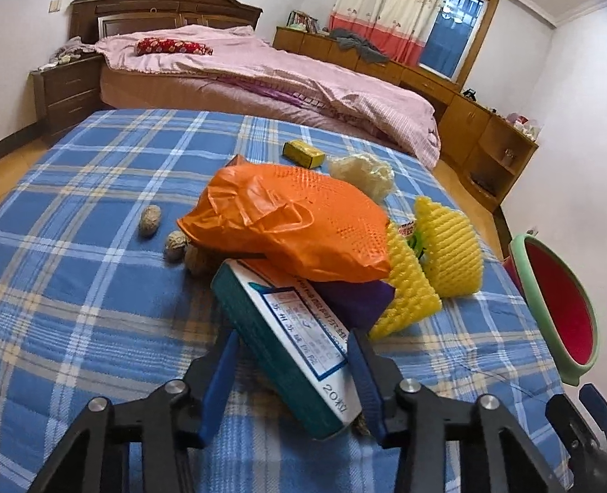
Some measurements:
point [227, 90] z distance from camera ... 36.0 inches
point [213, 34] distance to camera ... 65.6 inches
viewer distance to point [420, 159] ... 30.4 inches
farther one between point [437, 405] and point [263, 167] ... point [263, 167]
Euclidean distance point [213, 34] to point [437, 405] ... 98.6 inches
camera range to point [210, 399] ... 2.8 inches
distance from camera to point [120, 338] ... 4.6 inches
